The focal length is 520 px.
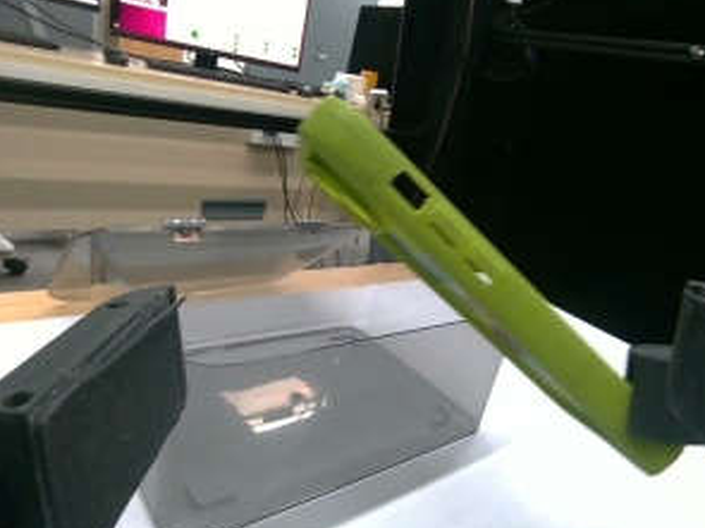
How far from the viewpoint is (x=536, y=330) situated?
0.137 m

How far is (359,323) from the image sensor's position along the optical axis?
0.476 meters

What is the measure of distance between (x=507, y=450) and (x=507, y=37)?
1372mm

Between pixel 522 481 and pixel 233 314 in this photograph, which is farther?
pixel 233 314

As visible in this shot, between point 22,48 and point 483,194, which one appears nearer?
point 22,48

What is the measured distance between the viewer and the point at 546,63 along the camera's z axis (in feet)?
4.844

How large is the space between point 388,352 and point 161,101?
3.240 ft

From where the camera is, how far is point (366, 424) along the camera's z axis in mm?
274

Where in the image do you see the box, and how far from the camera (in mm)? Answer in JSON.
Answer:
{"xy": [316, 404], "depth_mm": 245}

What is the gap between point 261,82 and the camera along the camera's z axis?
5.527 ft

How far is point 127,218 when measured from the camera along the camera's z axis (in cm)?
146.3

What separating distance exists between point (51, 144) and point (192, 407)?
1305 millimetres

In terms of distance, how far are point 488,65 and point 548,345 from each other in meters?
1.549

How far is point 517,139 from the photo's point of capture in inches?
62.61

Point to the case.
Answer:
(460, 261)

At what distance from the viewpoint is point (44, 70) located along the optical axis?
118.3 cm

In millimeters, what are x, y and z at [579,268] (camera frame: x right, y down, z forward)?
(641, 14, 1438)

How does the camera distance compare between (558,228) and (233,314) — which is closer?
(233,314)

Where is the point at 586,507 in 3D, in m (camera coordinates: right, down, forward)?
(0.143, 0.149, 0.307)
